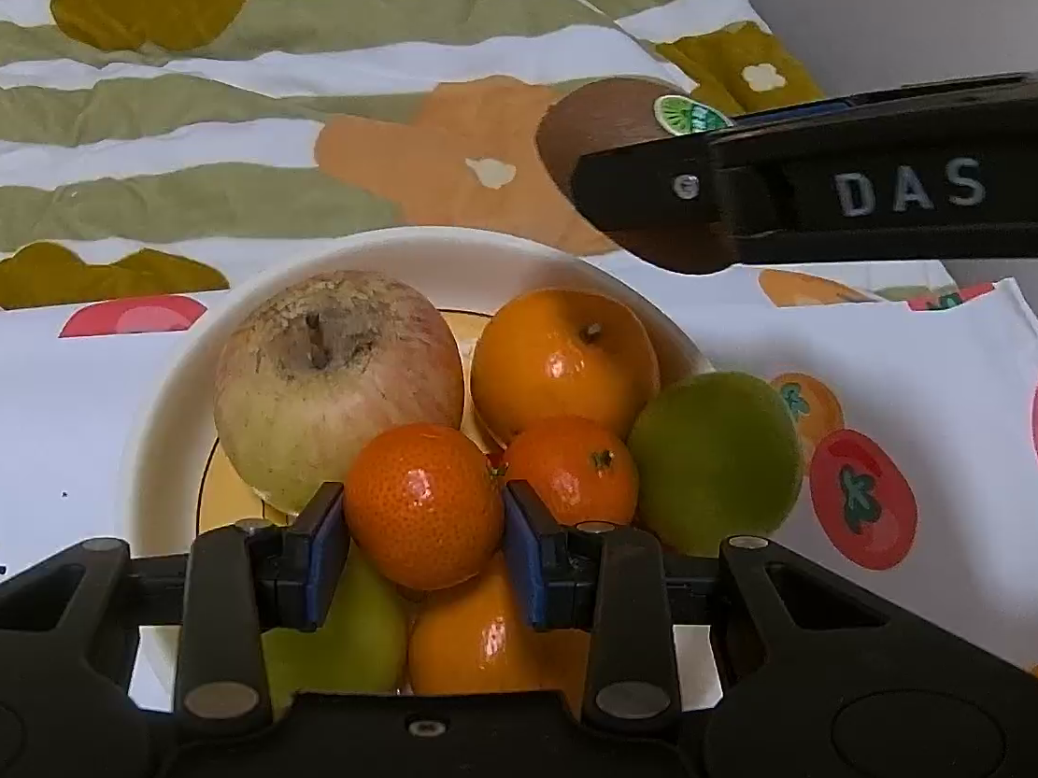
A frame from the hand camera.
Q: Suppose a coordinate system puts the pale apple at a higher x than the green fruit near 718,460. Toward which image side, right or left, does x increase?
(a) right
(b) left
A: b
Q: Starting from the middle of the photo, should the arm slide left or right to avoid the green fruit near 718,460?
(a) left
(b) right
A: a
